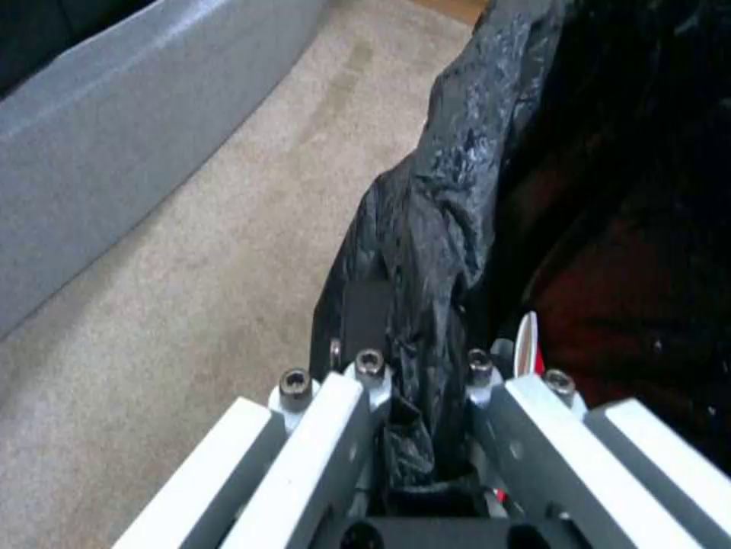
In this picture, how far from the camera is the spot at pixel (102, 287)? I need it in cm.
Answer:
About 47.5 cm
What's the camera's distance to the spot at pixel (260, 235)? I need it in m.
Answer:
About 0.547 m
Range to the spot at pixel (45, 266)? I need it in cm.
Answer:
About 42.9 cm
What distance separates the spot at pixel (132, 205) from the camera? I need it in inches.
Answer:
About 19.7 in
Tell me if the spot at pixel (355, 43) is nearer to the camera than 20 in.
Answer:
No
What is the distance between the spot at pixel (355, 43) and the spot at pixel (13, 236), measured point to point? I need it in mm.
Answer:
About 641 mm
